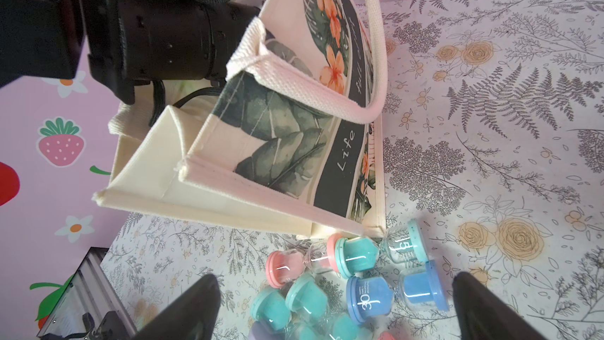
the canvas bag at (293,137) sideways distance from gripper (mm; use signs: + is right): -31
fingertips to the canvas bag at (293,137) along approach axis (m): 0.097
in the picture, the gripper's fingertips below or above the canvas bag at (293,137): below
